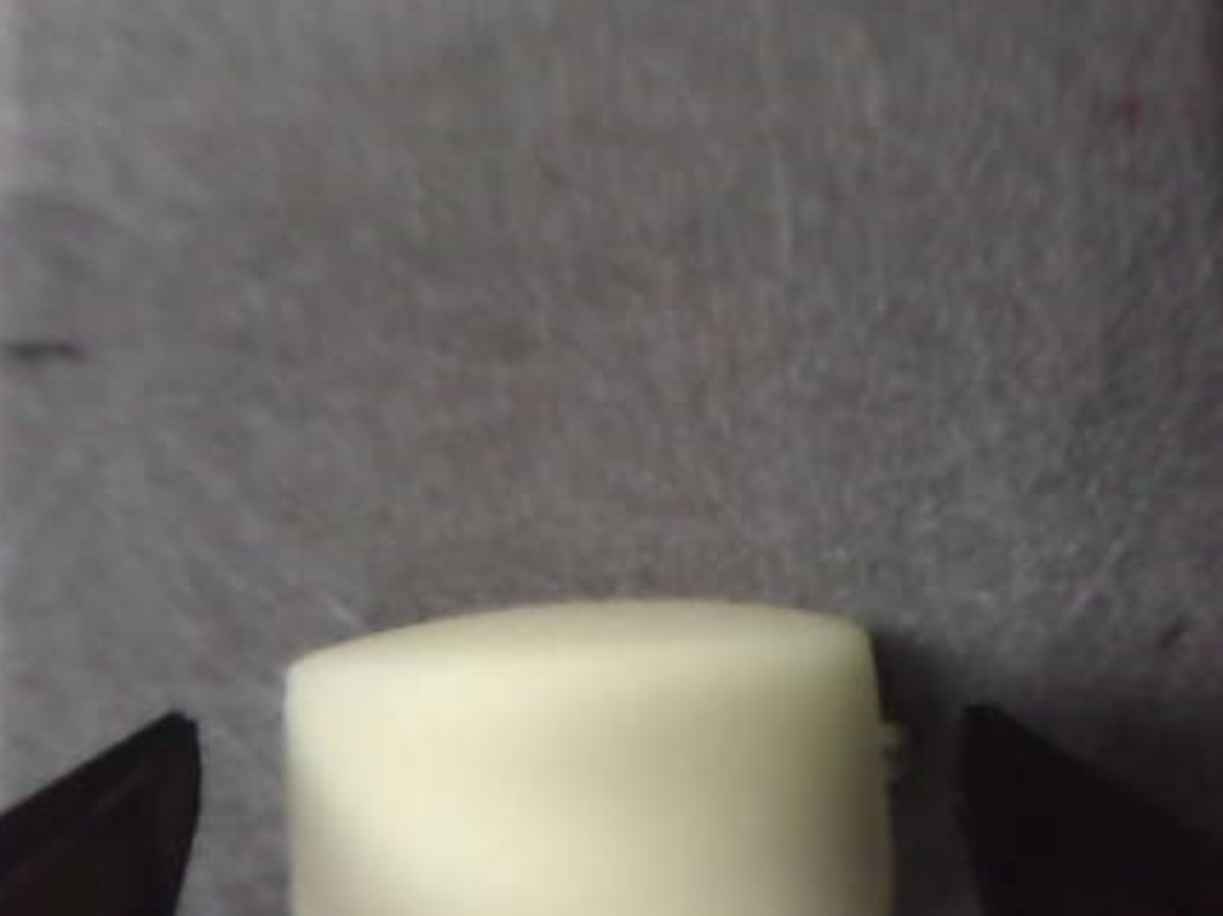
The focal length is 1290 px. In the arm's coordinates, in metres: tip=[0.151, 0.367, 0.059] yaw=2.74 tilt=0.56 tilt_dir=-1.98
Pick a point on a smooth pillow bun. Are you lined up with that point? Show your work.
Smooth pillow bun: at (584, 808)
Going straight down, the gripper lands at: (590, 754)
Error right in the picture ≈ -0.001 m
Error up in the picture ≈ -0.005 m
Picture right, in the arm's axes = (cos(yaw), sin(yaw)) = (cos(2.74), sin(2.74)) = (-0.920, 0.391)
Picture up, in the arm's axes = (-sin(yaw), cos(yaw)) = (-0.391, -0.920)
Move = error right · picture right + error up · picture up = -0.001 · (-0.920, 0.391) + (-0.005) · (-0.391, -0.920) = (0.003, 0.004) m
Target = tip + move = (0.151, 0.367) + (0.003, 0.004) = (0.154, 0.371) m
Length of the move = √(0.003² + 0.004²) = 0.005 m
Lined up (within 0.02 m)? 0.005 < 0.02, so yes
